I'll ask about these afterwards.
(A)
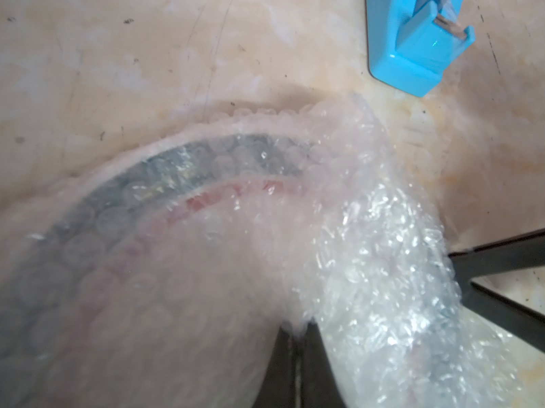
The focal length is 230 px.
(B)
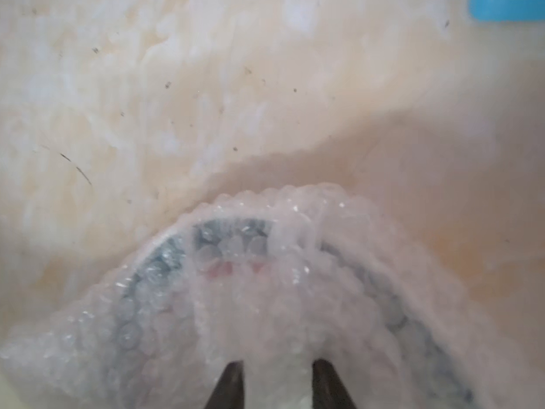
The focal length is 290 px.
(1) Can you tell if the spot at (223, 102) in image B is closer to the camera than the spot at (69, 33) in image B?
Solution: yes
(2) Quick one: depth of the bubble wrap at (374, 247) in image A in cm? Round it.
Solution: ~11 cm
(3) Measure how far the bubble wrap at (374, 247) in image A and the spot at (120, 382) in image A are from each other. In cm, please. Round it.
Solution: ~11 cm
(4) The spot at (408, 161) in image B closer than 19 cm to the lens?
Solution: yes
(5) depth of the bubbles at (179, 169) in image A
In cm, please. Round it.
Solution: ~10 cm
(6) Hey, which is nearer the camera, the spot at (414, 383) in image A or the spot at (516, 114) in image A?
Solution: the spot at (414, 383) in image A
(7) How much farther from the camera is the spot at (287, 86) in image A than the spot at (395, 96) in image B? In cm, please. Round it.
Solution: 2 cm
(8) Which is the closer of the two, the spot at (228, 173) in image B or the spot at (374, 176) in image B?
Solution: the spot at (374, 176) in image B
